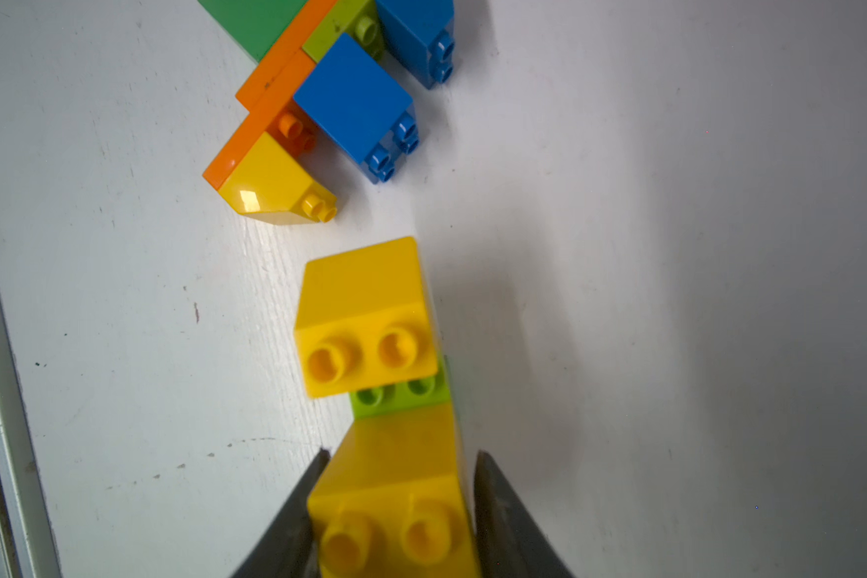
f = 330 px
Input: How far is the fingertip position from the lime plate at pixel (x=400, y=399)?
Output: Approximately 2.0 centimeters
Input: How far is the fingertip position from the yellow brick at pixel (x=392, y=491)?
Output: Approximately 3.0 centimeters
